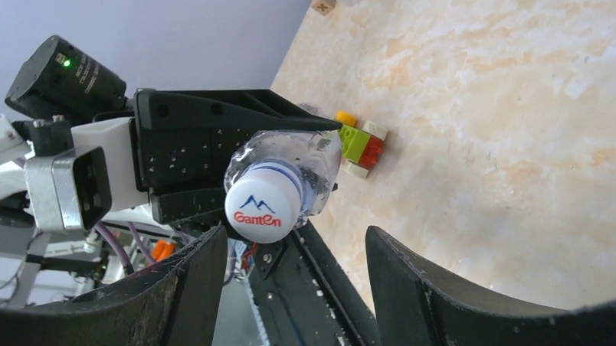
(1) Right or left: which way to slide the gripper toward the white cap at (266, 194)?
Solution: Easy: left.
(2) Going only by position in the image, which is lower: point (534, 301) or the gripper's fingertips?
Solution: Point (534, 301) is lower in the image.
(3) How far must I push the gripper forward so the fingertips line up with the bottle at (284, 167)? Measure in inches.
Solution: Still 1.0 inches.
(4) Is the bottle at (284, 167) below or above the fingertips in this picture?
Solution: The bottle at (284, 167) appears above the fingertips in the picture.
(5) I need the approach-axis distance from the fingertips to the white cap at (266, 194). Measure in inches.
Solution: The white cap at (266, 194) is 0.2 inches ahead.
